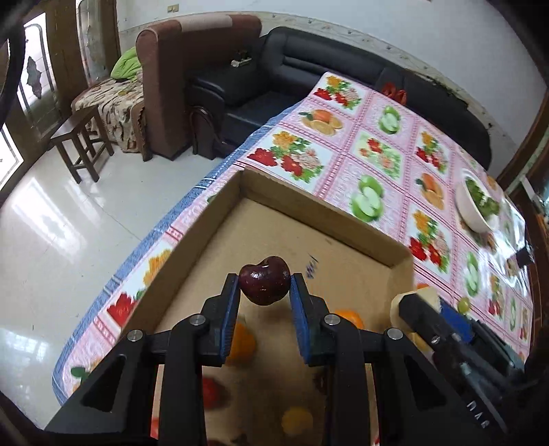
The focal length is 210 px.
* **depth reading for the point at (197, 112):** 1.10 meters
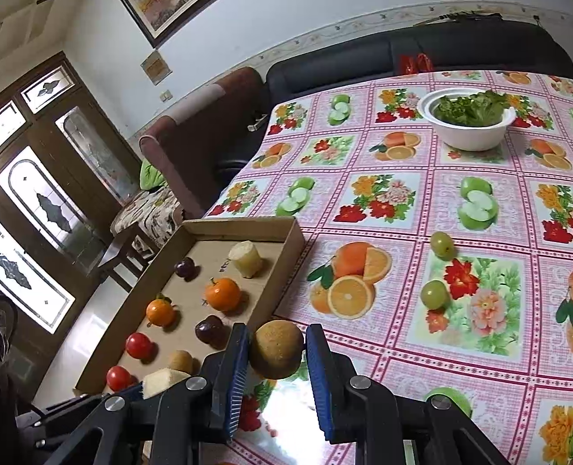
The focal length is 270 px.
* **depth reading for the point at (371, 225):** 0.29 meters
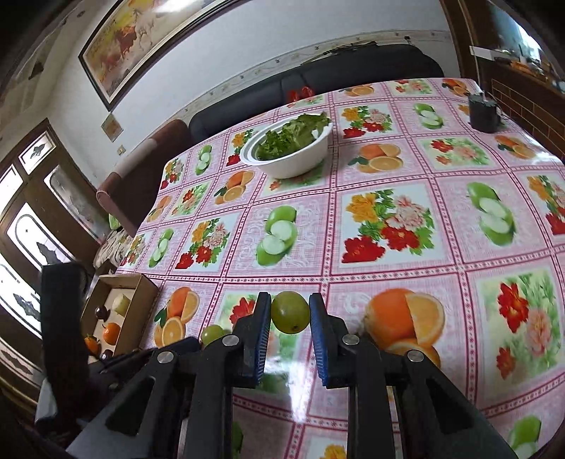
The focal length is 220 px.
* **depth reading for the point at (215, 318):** 0.21 meters
